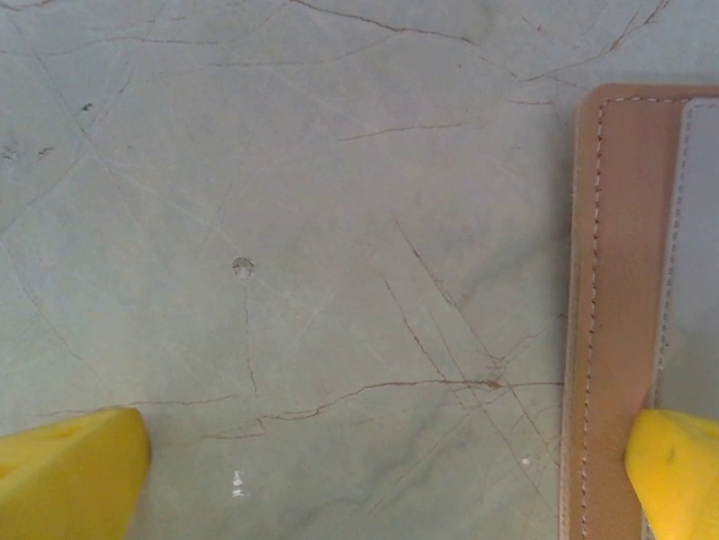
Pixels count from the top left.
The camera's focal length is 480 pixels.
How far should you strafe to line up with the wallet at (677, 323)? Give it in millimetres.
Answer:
Roughly 56 millimetres to the right for the wallet at (677, 323).
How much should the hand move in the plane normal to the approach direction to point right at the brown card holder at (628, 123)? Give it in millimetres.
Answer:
The alignment correction needed for the brown card holder at (628, 123) in the tool frame is 45 millimetres to the right and 55 millimetres up.
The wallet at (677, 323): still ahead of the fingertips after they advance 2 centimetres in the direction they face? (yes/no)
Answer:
no
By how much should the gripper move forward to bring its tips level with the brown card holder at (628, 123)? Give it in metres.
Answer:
0.024 metres ahead.
